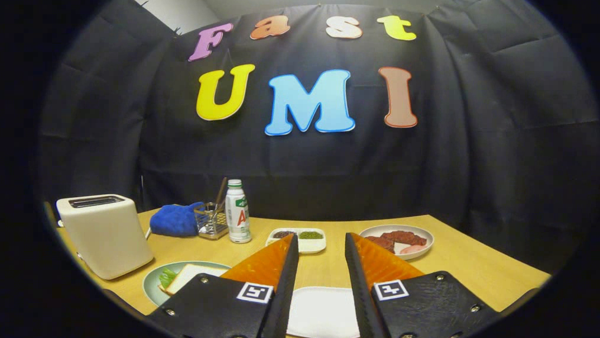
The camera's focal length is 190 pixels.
[INFO] nearer item, the point at x=379, y=198 vs the point at x=340, y=264: the point at x=340, y=264
[INFO] the blue cloth seen at x=176, y=219 distance from the white bottle seen at x=237, y=212: 21 centimeters
[INFO] the small white dish seen at x=317, y=245–the round plate seen at x=421, y=233 distance: 28 centimeters
[INFO] the blue cloth seen at x=176, y=219 range from camera: 48 centimeters
[INFO] depth reading for the white bottle seen at x=237, y=212: 49 centimeters
[INFO] distance camera to the round plate seen at x=421, y=233: 42 centimeters
